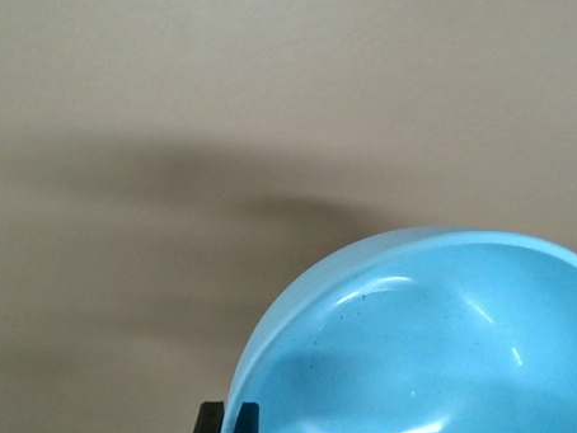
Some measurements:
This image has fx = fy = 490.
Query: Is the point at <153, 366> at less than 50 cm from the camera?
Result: yes
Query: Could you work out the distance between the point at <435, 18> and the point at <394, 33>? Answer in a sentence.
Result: The distance separating the point at <435, 18> and the point at <394, 33> is roughly 2.4 cm.
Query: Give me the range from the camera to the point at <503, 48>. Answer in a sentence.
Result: Along the camera's viewing axis, the point at <503, 48> is 29.4 cm out.
